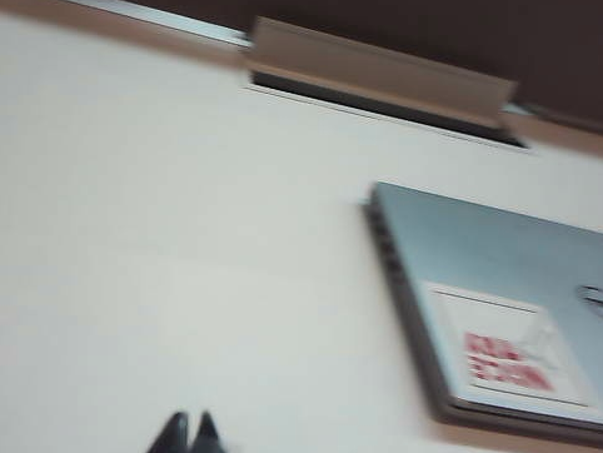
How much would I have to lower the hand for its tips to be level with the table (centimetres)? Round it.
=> I'd estimate 14cm.
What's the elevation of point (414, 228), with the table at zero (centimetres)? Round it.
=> Its height is 2cm.
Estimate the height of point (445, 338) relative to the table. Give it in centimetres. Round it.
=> It's 2cm up.
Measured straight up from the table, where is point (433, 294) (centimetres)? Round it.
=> Its height is 2cm.
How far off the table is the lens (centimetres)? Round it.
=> It's 22cm up.
